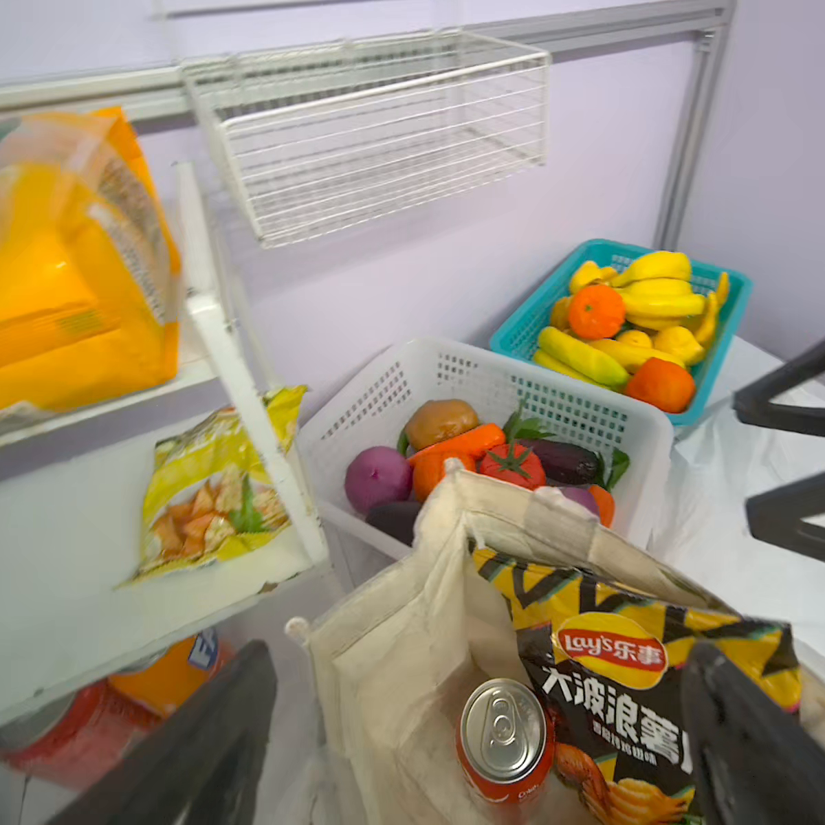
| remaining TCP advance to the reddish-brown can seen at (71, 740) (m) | 0.13 |
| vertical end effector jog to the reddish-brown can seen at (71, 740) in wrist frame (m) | down by 0.24 |
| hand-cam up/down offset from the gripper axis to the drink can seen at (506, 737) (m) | down by 0.22 |
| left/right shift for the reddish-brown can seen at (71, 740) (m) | left by 0.27 |
